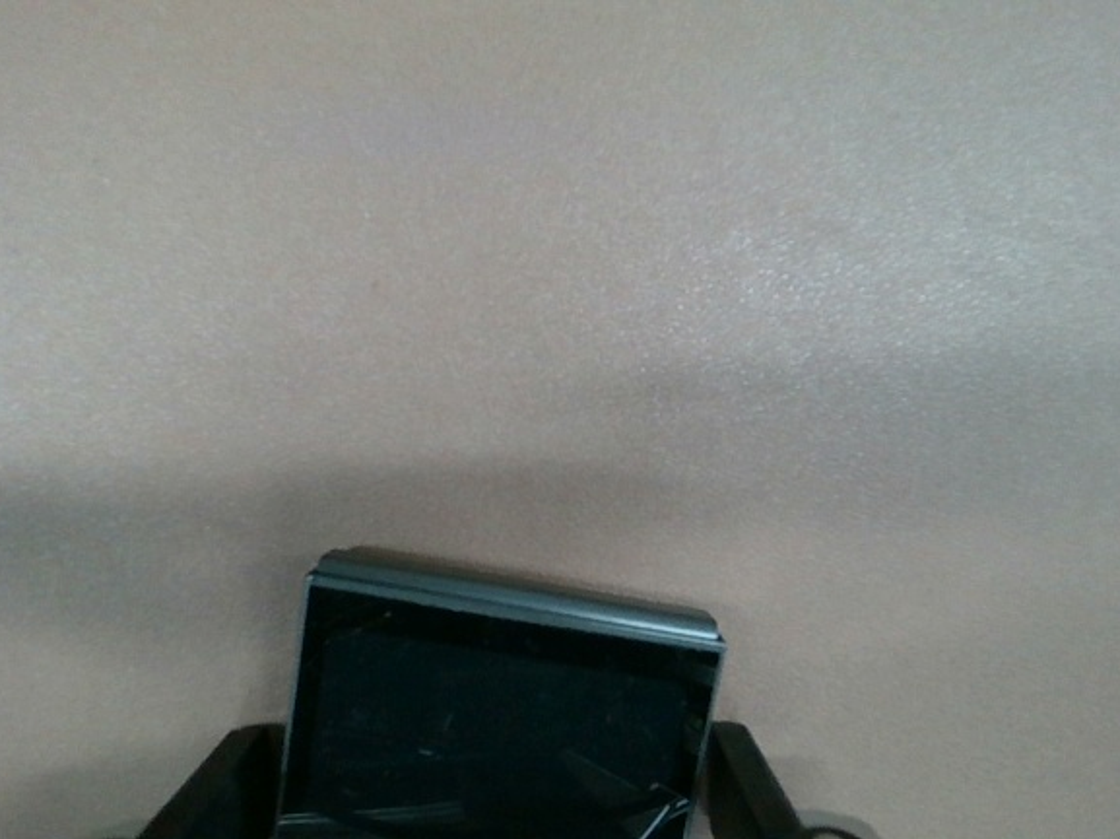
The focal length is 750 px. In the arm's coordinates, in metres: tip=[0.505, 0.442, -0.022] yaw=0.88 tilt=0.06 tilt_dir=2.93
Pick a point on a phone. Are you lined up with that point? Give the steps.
Phone: at (495, 760)
Where the gripper would land: (490, 742)
Gap right in the picture ≈ 0.005 m
Gap up in the picture ≈ 0.012 m (measured in the arm's xy plane; from this camera angle, the point appears below the landing spot)
Picture right, in the arm's axes = (cos(yaw), sin(yaw)) = (cos(0.88), sin(0.88)) = (0.637, 0.771)
Picture up, in the arm's axes = (-sin(yaw), cos(yaw)) = (-0.771, 0.637)
Move = gap right × picture right + gap up × picture up = 0.005 × (0.637, 0.771) + 0.012 × (-0.771, 0.637) = (-0.006, 0.011) m
New position = tip + move = (0.505, 0.442) + (-0.006, 0.011) = (0.499, 0.453) m
Distance to move = √((-0.006)² + 0.011²) = 0.013 m
Lined up (within 0.02 m)? 0.013 < 0.02, so yes
